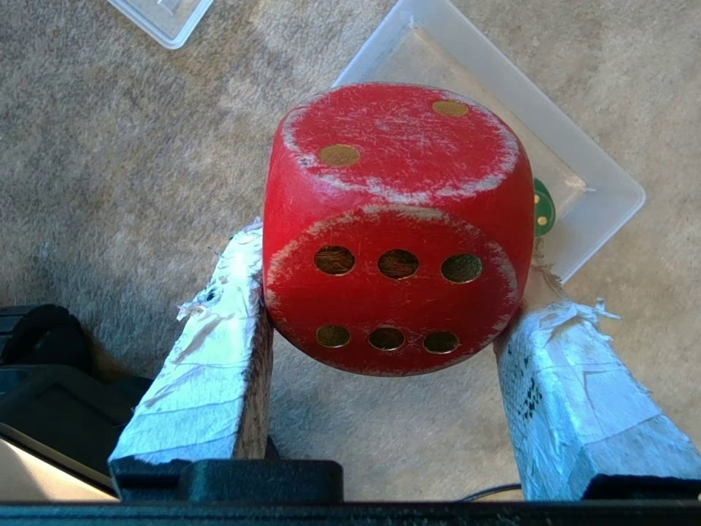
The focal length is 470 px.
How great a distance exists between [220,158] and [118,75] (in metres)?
0.121

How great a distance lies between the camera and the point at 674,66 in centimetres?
44.5

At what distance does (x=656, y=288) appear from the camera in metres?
0.504

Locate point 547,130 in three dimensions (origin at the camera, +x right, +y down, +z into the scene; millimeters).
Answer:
(177, -119, 429)

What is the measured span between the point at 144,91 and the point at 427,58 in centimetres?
26.9

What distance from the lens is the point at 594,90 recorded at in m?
0.448

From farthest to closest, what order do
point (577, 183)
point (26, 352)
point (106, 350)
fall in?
point (106, 350), point (577, 183), point (26, 352)

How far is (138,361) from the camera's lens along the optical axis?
52.0 centimetres

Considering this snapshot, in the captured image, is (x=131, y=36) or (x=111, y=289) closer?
(x=131, y=36)

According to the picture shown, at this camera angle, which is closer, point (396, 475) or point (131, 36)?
point (131, 36)

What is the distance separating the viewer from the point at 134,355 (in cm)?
51.8

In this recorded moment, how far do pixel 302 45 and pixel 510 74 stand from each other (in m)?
0.187

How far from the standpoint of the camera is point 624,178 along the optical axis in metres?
0.404

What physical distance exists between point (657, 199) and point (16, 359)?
624mm

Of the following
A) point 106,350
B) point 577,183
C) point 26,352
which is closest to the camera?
point 26,352

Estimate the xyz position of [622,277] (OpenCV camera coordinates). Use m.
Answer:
(0.285, 0.015, 0.500)

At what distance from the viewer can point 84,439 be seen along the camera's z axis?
0.984 feet

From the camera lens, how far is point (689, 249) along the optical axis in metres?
0.494

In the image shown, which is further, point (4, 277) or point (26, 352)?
point (4, 277)

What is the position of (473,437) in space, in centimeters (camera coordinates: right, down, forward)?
(14.2, 20.1, 55.0)

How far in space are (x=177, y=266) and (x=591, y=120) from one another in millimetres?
434

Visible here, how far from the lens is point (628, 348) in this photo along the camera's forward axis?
0.522 metres

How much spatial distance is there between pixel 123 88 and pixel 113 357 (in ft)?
0.932
